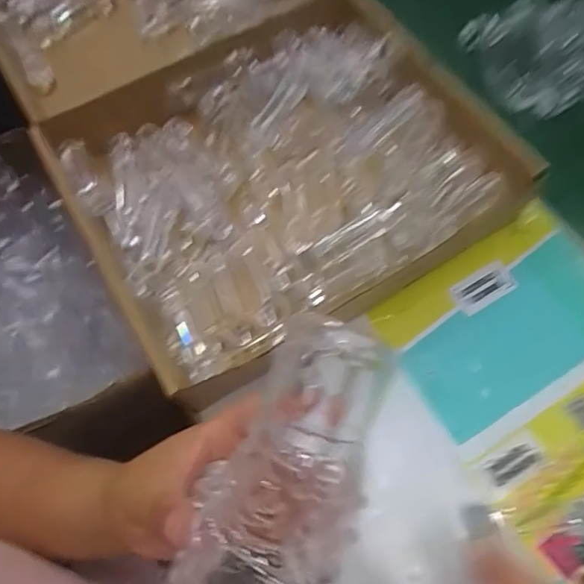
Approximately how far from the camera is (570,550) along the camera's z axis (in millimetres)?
310

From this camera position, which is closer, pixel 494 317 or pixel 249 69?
pixel 494 317

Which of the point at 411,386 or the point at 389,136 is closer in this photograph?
the point at 411,386

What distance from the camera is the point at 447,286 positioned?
391 millimetres

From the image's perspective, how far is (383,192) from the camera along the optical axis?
39.8 cm

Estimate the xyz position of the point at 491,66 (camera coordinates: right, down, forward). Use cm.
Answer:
(19.6, -22.2, 48.7)

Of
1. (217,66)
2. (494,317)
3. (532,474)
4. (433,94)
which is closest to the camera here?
(532,474)

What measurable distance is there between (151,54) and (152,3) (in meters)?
0.051

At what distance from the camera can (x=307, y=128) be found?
1.501ft

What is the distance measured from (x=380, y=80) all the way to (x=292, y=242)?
17.5 cm

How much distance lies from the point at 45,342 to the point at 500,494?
1.707 feet

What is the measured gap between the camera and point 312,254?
15.97 inches

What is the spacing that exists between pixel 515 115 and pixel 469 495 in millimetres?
348

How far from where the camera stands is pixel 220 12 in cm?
55.7

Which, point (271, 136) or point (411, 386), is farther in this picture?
point (271, 136)

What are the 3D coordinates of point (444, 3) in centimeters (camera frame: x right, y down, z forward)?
(27.2, -51.4, 89.3)

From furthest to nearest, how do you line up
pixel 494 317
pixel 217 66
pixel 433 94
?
pixel 217 66
pixel 433 94
pixel 494 317

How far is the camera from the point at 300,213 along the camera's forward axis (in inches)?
16.68

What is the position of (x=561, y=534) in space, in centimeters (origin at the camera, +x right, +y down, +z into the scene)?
(17.7, 15.9, 31.1)

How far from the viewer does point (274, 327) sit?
0.366 metres

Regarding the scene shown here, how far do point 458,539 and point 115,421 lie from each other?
319 millimetres

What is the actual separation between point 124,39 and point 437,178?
0.396 m

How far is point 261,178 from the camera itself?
441 mm
